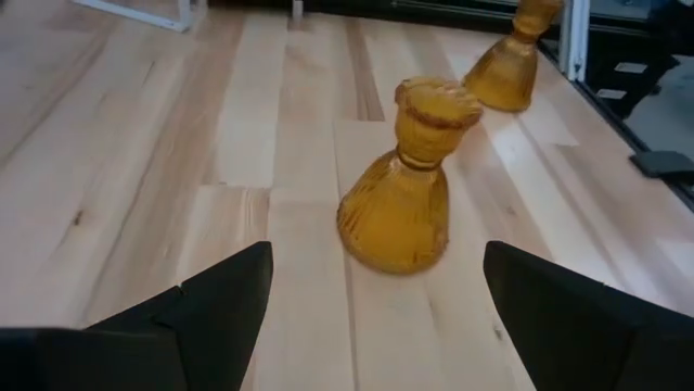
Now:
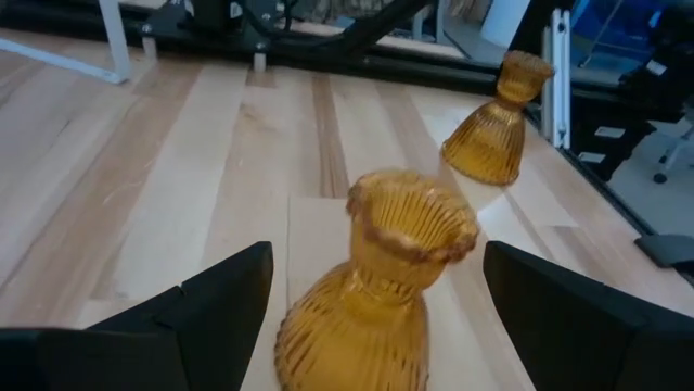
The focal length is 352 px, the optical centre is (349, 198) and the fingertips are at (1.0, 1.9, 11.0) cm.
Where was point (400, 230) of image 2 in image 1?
[430, 110]
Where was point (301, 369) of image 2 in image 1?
[356, 229]
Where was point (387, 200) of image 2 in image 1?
[422, 95]
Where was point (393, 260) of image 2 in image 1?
[424, 127]
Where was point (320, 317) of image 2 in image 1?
[367, 193]
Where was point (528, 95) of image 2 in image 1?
[541, 27]
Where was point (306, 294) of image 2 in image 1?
[356, 183]
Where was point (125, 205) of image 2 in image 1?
[211, 124]
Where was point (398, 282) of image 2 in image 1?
[427, 149]
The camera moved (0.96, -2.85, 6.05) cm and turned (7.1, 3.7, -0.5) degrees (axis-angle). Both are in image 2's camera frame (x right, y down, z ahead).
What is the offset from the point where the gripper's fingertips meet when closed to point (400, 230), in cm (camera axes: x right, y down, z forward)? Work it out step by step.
Same point in image 1: (430, 110)
Lens distortion: small
With the camera's turn undone = (430, 110) rotated by (-7.1, -3.7, 0.5) degrees = (405, 157)
Parallax in y = 157 - 230 = -73 px
Pixels from centre = 157 - 198 = -41 px
Depth = (focal length * move down - pixels from centre * move ahead) / parallax = (352 * (-2.85) - (-41) * 6.05) / (-73) = (-1003.2 - (-248.05)) / (-73) = -755.15 / (-73) = 10.3 cm
Right of the camera = (x - centre x) * depth / focal length = (400 - 349) * 10.3 / 352 = 1.5 cm
Down from the camera = (y - centre y) * depth / focal length = (230 - 198) * 10.3 / 352 = 0.9 cm
From the fingertips = (right, down, depth) - fingertips = (1.5, 0.9, 10.3) - (1.0, 1.9, 11.0) = (0.5, -1.0, -0.7) cm
Would closing now pinch that exact spot? maybe
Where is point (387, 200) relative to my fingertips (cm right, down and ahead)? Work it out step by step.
Same point in image 1: (422, 95)
Lens distortion: small
With the camera's turn undone = (422, 95) rotated by (-7.1, -3.7, 0.5) degrees = (398, 142)
Parallax in y = 142 - 200 = -58 px
Pixels from centre = 142 - 198 = -56 px
Depth = (focal length * move down - pixels from centre * move ahead) / parallax = (352 * (-2.85) - (-56) * 6.05) / (-58) = (-1003.2 - (-338.8)) / (-58) = -664.4 / (-58) = 11.5 cm
Right of the camera = (x - centre x) * depth / focal length = (387 - 349) * 11.5 / 352 = 1.2 cm
Down from the camera = (y - centre y) * depth / focal length = (200 - 198) * 11.5 / 352 = 0.1 cm
From the fingertips = (right, down, depth) - fingertips = (1.2, 0.1, 11.5) - (1.0, 1.9, 11.0) = (0.2, -1.8, 0.5) cm
Would closing now pinch that exact spot? maybe
